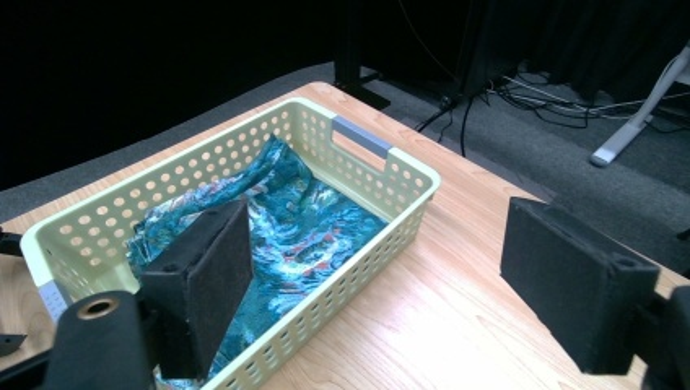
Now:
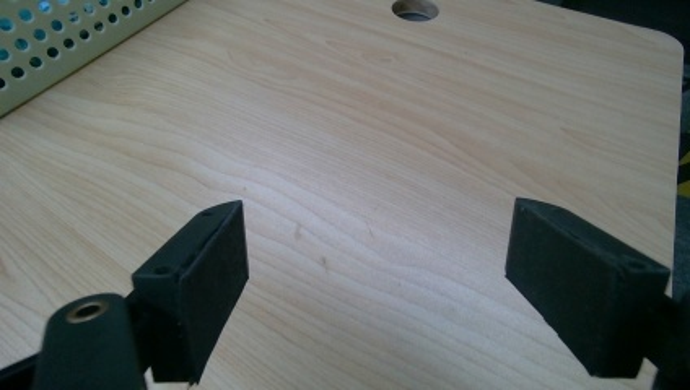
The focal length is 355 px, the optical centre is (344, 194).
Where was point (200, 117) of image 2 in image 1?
out of view
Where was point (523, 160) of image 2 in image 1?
out of view
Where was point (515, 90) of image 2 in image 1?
out of view
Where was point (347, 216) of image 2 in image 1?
out of view
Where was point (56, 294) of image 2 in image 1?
out of view
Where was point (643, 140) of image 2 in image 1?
out of view
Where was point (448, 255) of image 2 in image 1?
out of view
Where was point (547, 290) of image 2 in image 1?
on the gripper
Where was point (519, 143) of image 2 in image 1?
out of view
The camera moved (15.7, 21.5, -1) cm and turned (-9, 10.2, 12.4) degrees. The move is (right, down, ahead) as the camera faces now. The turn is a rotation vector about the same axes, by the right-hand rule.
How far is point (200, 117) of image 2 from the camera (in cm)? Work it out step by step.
In image 1: out of view, so can't triangulate
Depth ≈ 27.7 cm
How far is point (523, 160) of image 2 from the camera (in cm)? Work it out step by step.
In image 1: out of view, so can't triangulate
Depth ≈ 25.6 cm
